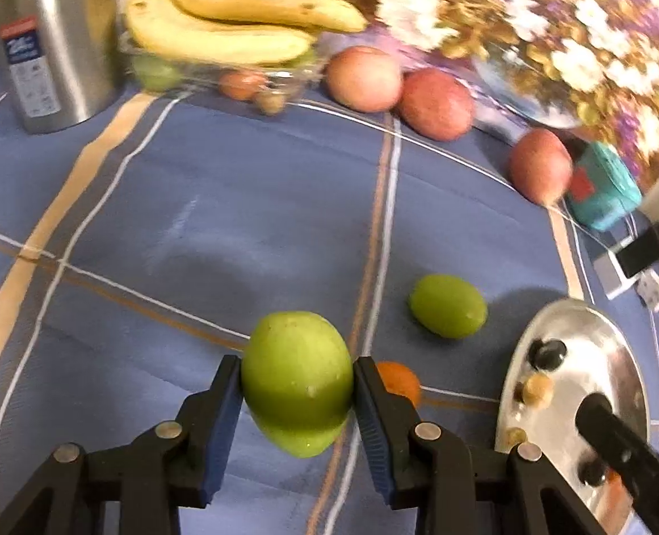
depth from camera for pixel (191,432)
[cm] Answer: 7.1 centimetres
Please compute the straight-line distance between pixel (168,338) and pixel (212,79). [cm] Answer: 22.3 centimetres
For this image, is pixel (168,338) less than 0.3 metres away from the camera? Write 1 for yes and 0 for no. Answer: 1
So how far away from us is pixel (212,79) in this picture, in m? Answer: 0.260 metres
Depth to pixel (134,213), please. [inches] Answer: 8.0 inches
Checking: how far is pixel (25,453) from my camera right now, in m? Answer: 0.116 metres
